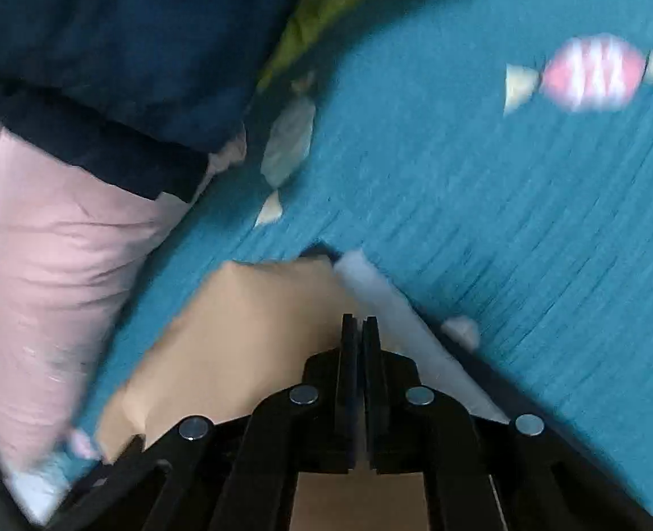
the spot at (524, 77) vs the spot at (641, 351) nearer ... spot at (641, 351)
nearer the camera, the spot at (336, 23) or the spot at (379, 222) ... spot at (379, 222)
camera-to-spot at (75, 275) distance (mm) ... 334
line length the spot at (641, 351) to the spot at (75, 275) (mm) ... 518
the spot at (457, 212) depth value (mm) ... 224
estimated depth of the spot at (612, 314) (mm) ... 160
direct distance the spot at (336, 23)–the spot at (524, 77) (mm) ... 216
